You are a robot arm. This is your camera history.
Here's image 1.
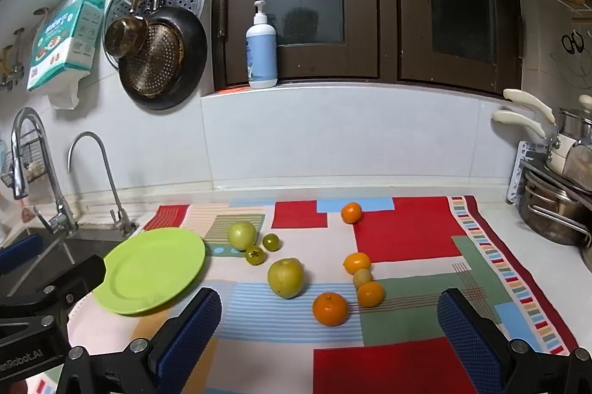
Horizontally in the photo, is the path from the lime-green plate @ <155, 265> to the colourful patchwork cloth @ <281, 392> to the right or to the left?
right

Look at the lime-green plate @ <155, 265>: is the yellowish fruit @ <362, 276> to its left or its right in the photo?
right

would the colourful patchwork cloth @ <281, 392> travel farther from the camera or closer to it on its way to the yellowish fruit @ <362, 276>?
farther

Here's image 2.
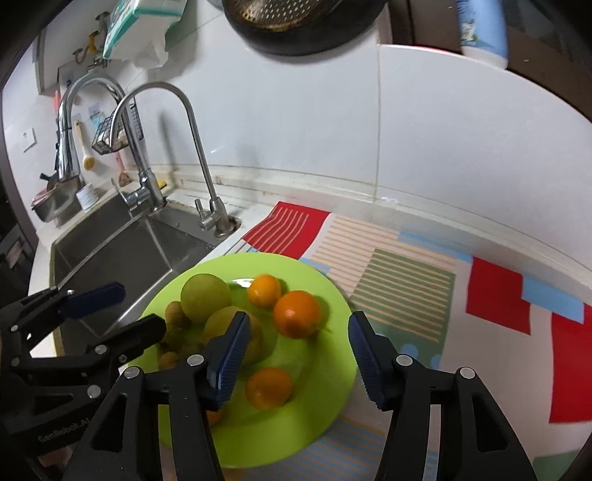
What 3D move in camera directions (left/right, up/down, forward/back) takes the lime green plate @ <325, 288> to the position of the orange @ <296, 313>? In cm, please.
3 centimetres to the left, 1 centimetre down, 4 centimetres back

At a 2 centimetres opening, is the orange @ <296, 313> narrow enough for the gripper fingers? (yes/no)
no

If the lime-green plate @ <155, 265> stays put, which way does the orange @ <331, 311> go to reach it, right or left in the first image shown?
left

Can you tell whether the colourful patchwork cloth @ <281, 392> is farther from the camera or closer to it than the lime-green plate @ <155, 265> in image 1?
closer

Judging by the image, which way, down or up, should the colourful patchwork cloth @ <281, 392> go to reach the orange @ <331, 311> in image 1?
up

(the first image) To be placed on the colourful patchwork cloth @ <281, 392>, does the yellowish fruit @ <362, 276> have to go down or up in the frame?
down

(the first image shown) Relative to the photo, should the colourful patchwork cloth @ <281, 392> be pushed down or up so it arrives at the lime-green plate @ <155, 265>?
up

